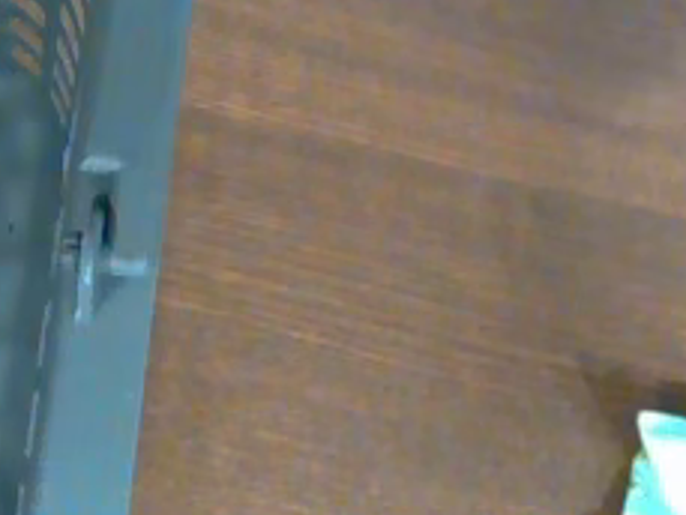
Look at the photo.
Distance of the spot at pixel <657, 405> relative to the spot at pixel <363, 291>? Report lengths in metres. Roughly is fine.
0.15 metres
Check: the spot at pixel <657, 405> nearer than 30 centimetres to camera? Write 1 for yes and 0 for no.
0
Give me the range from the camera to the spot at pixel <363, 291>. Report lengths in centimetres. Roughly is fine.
48 centimetres
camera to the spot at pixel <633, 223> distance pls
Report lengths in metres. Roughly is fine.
0.52 metres
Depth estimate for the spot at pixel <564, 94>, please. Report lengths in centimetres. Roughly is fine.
52 centimetres
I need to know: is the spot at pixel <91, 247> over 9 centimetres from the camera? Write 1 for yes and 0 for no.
1
